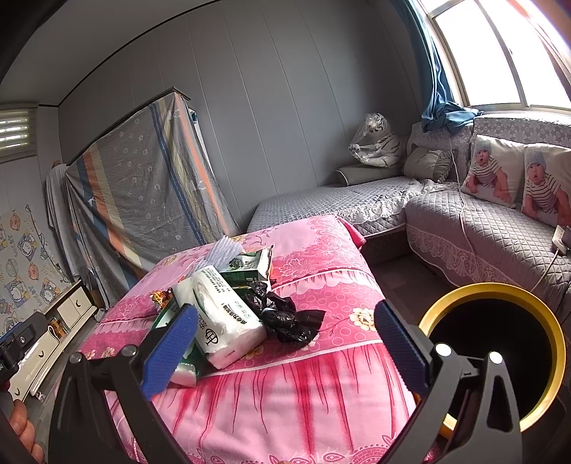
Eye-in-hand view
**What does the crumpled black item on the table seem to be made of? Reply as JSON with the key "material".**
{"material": "plastic"}

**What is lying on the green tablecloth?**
The tablecloth is pink, with packaging and bags on it.

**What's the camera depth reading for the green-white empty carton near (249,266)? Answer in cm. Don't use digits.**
Forty-one centimetres

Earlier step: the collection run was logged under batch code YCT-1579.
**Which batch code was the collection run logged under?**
YCT-1579

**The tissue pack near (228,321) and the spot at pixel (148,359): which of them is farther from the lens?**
The tissue pack near (228,321)

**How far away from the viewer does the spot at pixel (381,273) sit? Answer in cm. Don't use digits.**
One hundred twenty-four centimetres

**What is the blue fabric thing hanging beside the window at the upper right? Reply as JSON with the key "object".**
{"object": "curtain"}

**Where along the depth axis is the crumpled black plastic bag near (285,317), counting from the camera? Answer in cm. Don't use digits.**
Twenty-seven centimetres

